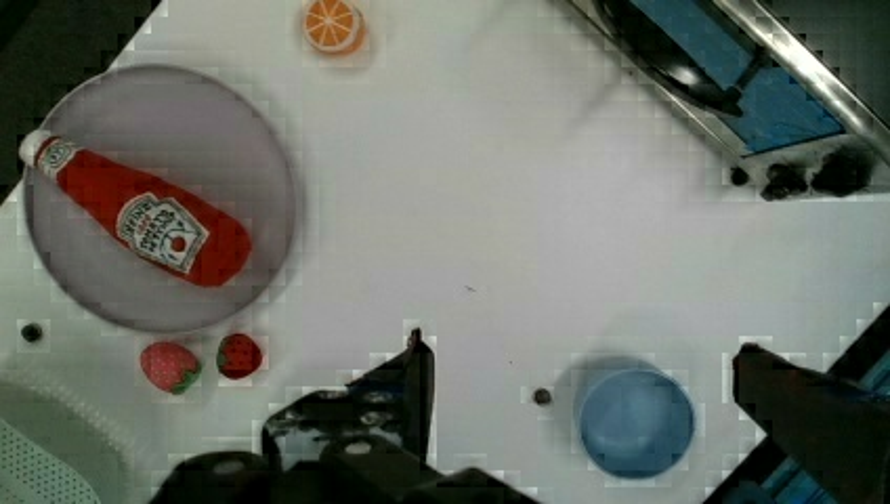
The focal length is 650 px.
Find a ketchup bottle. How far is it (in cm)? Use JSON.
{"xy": [183, 236], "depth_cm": 53.3}
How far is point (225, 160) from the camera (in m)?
0.588
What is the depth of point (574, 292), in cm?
59.8
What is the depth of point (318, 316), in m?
0.595
